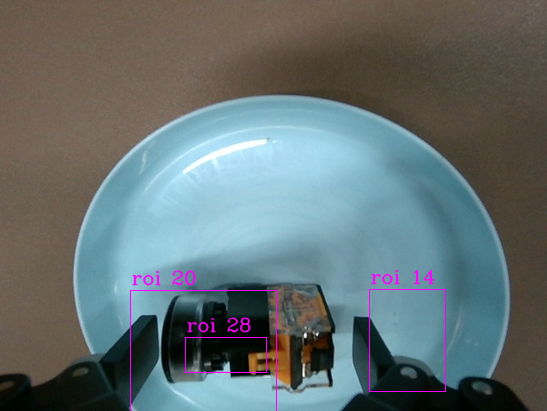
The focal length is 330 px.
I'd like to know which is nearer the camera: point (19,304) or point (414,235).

Point (414,235) is in front.

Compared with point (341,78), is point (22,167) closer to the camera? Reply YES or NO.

NO

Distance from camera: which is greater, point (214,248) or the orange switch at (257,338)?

Point (214,248), by depth.

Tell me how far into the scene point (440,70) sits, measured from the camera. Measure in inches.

5.0in.

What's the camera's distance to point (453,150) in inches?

Maybe 5.3in.

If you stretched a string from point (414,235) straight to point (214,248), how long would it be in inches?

3.4in

